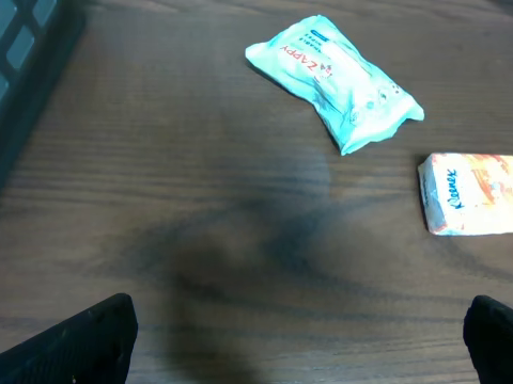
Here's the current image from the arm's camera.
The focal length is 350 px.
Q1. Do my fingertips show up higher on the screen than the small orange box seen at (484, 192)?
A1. no

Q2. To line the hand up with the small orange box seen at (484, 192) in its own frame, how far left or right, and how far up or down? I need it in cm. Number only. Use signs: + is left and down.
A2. -12.5, 2.8

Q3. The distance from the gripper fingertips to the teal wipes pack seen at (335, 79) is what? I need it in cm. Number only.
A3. 19.0

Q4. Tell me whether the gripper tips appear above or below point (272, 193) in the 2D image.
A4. below

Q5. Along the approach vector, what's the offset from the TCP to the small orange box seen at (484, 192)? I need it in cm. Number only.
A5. 13.4

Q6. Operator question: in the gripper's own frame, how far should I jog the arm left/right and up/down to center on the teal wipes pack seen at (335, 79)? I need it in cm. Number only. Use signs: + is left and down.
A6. -2.7, -3.6

